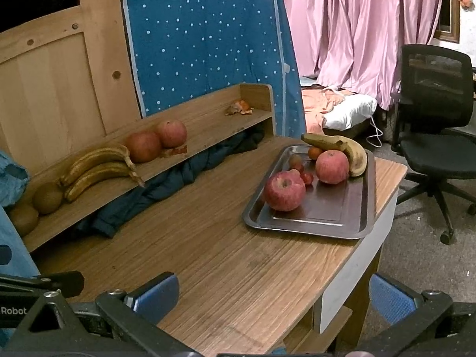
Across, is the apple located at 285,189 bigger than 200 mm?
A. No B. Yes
A.
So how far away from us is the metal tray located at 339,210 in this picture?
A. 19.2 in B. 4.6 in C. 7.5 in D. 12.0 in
A.
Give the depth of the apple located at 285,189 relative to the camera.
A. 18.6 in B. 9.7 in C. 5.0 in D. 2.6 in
A.
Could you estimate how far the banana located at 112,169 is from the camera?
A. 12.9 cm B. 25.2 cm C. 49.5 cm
C.
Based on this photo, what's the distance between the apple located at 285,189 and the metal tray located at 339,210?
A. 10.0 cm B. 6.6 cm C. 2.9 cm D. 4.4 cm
A.
